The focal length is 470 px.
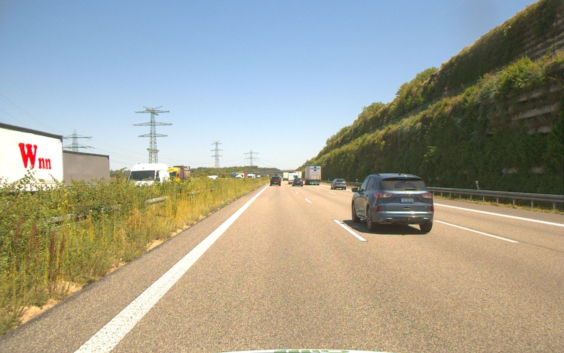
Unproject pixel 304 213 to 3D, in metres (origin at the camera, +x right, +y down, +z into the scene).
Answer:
(0.75, 1.62, 20.23)

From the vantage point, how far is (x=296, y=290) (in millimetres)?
6509

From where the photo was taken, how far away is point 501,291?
21.2 feet

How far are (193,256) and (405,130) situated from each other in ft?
184

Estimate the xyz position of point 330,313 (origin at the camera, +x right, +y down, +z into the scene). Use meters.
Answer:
(0.51, 1.52, 5.43)

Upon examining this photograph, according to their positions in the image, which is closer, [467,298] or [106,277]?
[467,298]

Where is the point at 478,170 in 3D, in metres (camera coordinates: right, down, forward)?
(15.68, -0.25, 38.84)

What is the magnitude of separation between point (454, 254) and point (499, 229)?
224 inches

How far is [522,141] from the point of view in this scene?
31553mm

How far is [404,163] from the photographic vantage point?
6038 centimetres

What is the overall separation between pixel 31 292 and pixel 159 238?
21.1 feet

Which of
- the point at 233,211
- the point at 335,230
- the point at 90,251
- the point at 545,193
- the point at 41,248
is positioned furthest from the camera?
the point at 545,193

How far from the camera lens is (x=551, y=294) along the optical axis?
635 cm

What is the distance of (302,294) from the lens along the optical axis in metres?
6.24

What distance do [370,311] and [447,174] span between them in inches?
1672

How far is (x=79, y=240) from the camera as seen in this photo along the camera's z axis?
801 centimetres

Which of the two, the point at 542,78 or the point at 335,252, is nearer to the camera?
the point at 335,252

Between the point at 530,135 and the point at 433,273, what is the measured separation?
90.3 feet

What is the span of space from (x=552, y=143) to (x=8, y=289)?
29396 mm

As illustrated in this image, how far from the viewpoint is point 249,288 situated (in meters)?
6.52

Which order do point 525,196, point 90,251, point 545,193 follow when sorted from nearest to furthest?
1. point 90,251
2. point 525,196
3. point 545,193

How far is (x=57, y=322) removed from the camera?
16.4 ft

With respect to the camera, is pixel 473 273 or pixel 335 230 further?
pixel 335 230
